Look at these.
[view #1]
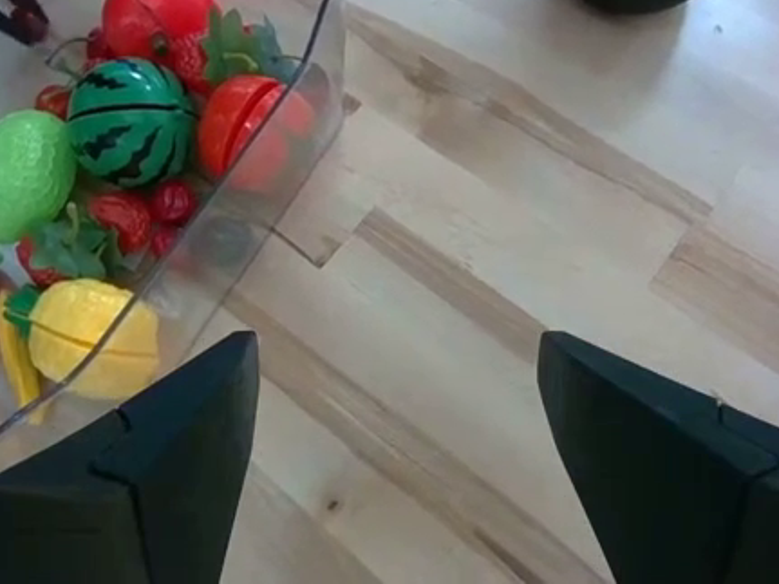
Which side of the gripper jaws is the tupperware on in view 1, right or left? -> left
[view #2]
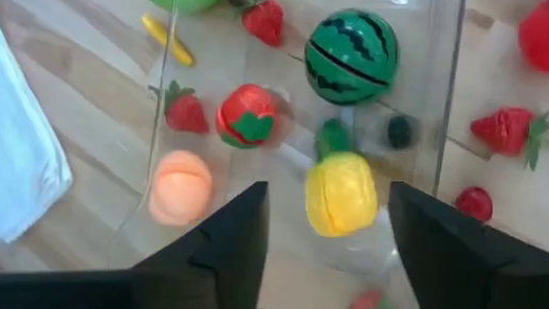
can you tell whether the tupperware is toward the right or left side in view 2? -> right
